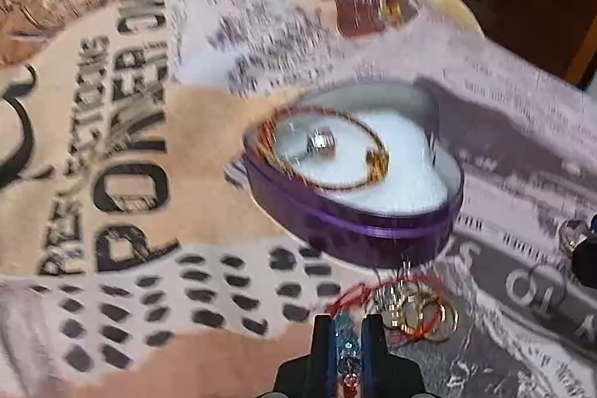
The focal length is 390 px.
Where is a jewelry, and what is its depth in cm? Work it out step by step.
Position in the image: (375, 160)
Edge pixels: (268, 118), (383, 179)
Apparent span = √((383 − 268)² + (179 − 118)²) = 130 px
Physical span ≈ 5.9 cm
Depth = focal length × physical span ÷ apparent span = 390 × 5.9 ÷ 130 = 17.7 cm
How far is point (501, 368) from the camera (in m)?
0.14
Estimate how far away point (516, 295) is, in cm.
16.1
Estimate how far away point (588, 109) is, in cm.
28.1
